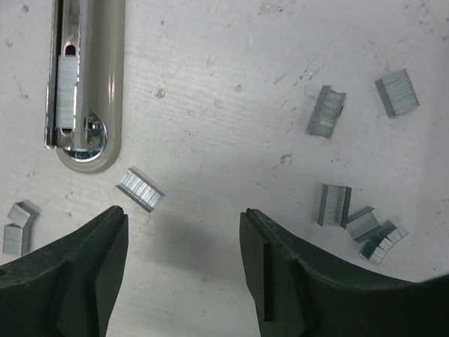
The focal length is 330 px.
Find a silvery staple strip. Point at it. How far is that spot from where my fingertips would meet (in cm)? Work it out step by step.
Where the fingertips would meet: at (183, 213), depth ≈ 14.9 cm
Silvery staple strip: at (399, 99), depth ≈ 16.3 cm
Forward = object depth - fingertip depth = 16.3 - 14.9 = 1.4 cm
Right of the fingertips ≈ 10.8 cm
Down from the fingertips ≈ -5.6 cm
Total distance = sqrt(forward^2 + right^2 + down^2) = sqrt(1.4^2 + 10.8^2 + (-5.6)^2) = 12.2 cm
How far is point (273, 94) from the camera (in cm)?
17.6
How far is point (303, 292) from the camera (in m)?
0.07
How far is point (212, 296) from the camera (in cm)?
18.9
